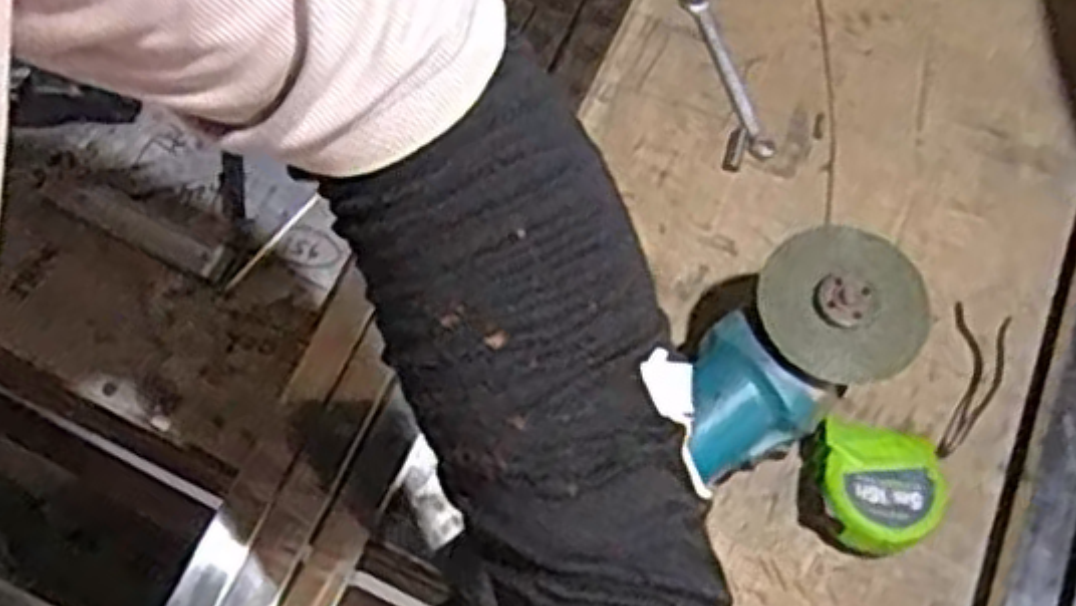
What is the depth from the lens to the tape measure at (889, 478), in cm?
65.2
